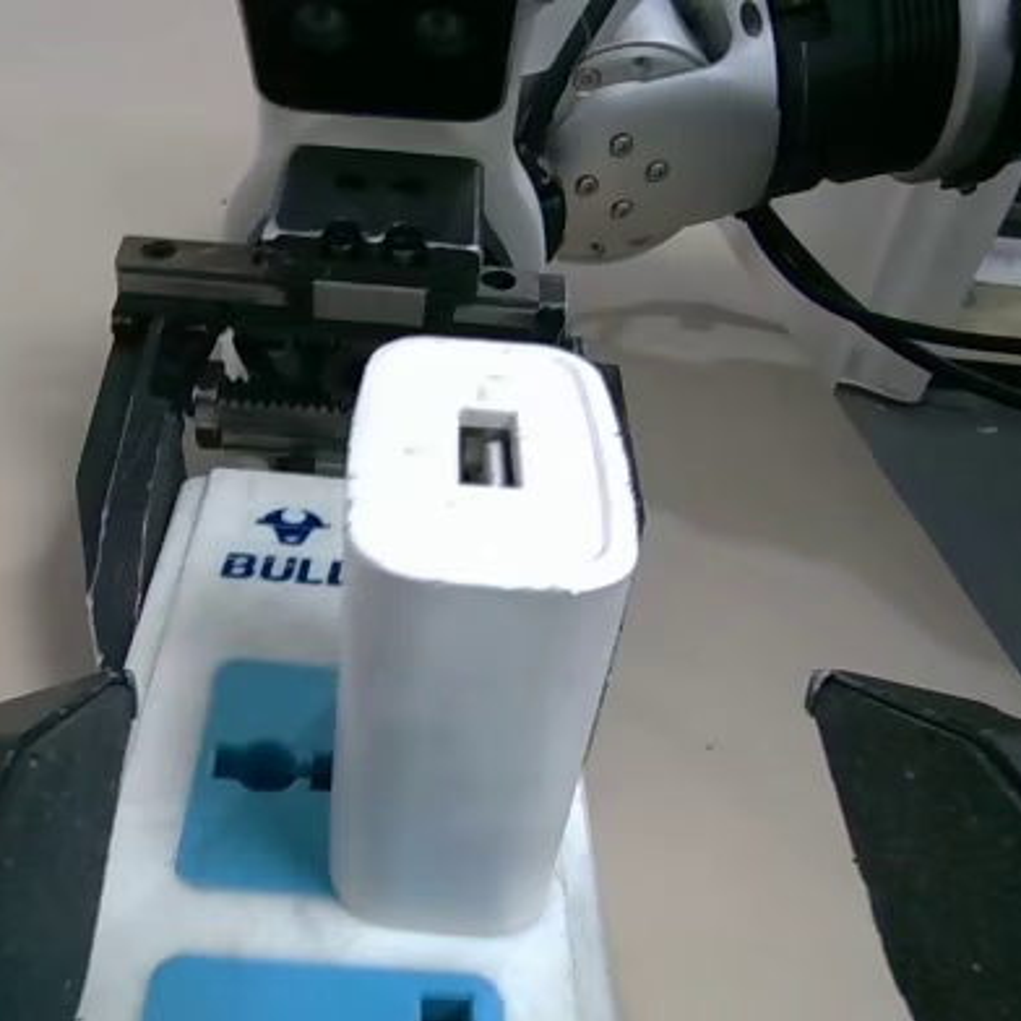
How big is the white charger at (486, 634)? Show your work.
True size ≈ 6.5 cm
Edges: (473, 934), (500, 341)
Size in pixels = √((500 - 473)² + (934 - 341)²) = 594 px
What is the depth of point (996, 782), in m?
0.074
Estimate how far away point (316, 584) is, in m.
0.154
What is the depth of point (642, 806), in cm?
16.8
